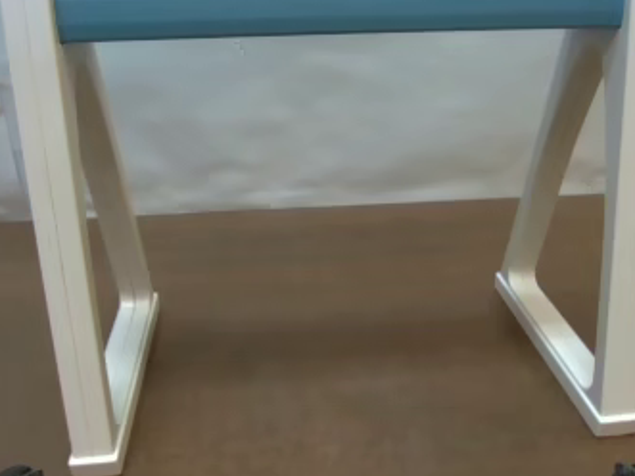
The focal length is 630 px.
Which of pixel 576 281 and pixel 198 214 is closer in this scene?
pixel 576 281

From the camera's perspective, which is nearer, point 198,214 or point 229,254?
point 229,254

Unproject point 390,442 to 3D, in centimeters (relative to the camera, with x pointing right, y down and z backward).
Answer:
(4.1, 11.6, -34.9)

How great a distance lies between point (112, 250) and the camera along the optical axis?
427 millimetres

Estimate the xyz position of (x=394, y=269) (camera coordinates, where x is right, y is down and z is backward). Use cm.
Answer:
(6.5, 2.7, -52.9)

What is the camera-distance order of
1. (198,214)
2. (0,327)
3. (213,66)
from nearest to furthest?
(0,327), (213,66), (198,214)

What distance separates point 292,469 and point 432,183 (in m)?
0.396

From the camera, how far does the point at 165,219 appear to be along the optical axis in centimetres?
62.6

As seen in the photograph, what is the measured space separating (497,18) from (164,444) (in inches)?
11.17

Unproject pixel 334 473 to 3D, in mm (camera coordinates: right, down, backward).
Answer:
(9, 126, -329)

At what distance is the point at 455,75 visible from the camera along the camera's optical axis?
61.9 centimetres

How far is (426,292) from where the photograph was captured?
49.3 cm

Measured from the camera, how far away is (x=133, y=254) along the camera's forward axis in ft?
1.413

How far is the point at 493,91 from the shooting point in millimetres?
628

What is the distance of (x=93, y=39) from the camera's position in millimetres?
290

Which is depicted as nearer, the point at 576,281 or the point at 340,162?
the point at 576,281

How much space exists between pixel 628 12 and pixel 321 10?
0.473ft

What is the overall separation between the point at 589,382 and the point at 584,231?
0.258 m

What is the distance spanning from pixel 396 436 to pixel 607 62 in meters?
0.227

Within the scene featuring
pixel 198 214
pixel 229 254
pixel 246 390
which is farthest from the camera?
pixel 198 214

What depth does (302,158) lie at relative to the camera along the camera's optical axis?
63.5 centimetres

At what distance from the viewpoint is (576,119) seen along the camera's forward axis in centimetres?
37.7

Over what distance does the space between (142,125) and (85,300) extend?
33.5cm
